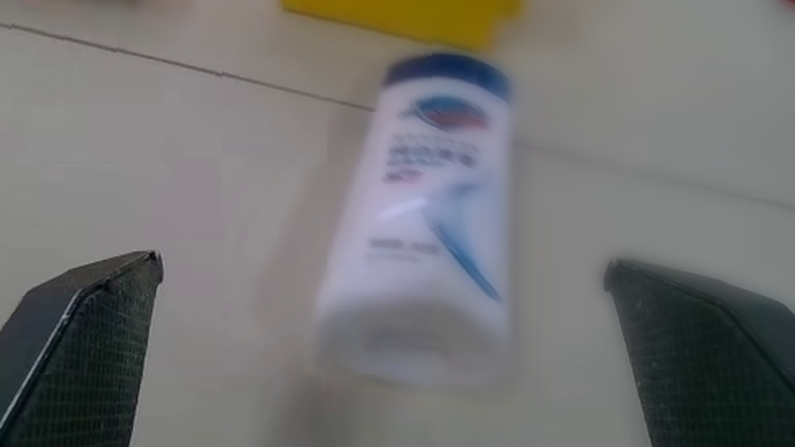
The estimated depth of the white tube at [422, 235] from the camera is 158 mm.
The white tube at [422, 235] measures 49 mm across.
